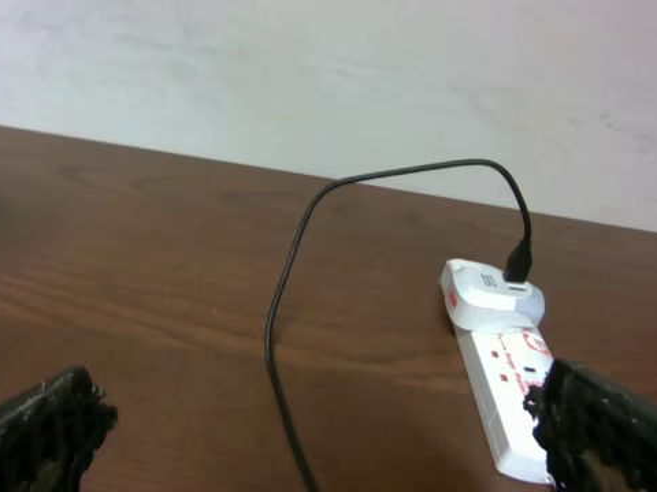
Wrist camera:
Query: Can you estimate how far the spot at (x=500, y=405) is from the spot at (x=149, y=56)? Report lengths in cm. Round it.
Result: Around 54 centimeters, point to point.
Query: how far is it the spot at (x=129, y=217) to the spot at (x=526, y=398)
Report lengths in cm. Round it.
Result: I'd say 40 centimeters.
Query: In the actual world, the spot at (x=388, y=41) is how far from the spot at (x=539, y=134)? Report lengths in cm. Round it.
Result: The distance is about 23 centimeters.
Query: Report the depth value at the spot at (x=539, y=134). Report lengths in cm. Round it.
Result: Its depth is about 58 centimeters.
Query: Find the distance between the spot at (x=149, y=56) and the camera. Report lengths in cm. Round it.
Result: That's 55 centimeters.
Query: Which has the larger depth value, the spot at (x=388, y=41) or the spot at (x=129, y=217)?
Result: The spot at (x=388, y=41) is deeper.
